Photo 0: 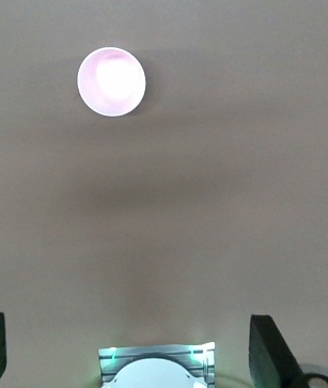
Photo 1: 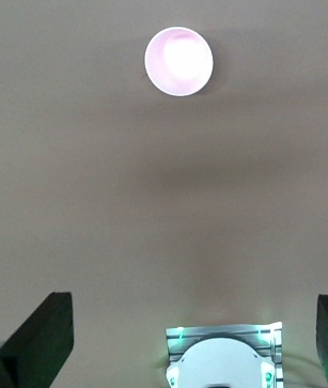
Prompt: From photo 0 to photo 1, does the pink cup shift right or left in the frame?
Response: right

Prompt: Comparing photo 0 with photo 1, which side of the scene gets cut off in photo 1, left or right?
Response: right

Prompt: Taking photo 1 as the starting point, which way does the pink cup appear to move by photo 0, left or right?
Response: left

